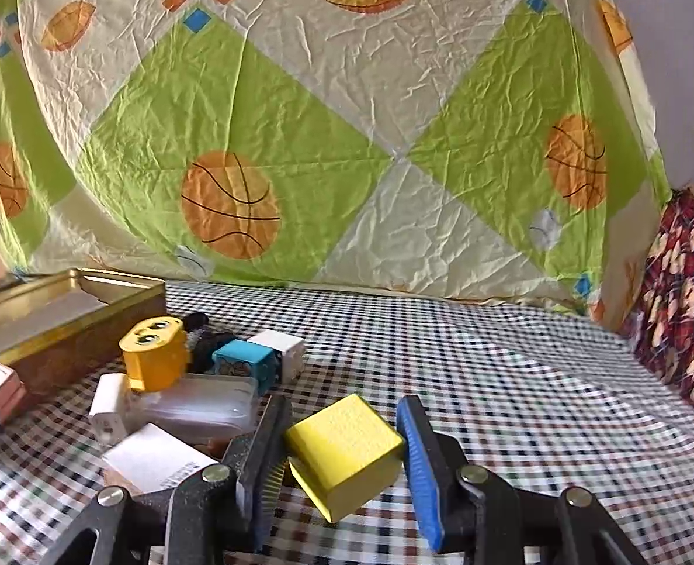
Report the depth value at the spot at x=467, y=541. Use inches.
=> 2 inches
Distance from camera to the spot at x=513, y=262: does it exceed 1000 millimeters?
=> no
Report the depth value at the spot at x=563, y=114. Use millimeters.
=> 463 millimeters
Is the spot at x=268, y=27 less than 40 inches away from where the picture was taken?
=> yes
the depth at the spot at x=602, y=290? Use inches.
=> 20 inches
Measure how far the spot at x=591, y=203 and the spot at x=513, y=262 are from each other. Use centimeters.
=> 18 centimeters
